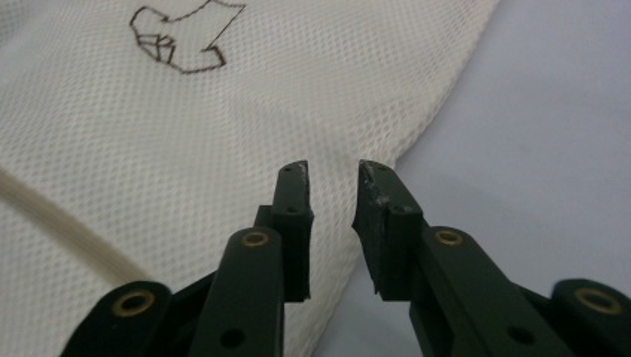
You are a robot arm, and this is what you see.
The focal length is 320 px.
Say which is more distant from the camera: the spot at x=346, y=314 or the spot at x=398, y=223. the spot at x=346, y=314
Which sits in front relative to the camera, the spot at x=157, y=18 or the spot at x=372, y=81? the spot at x=372, y=81
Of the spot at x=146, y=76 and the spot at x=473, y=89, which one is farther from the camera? the spot at x=146, y=76
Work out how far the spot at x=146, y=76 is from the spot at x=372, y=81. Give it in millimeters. 131 mm
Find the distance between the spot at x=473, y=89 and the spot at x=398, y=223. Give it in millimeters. 114 mm
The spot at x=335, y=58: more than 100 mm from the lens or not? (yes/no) yes
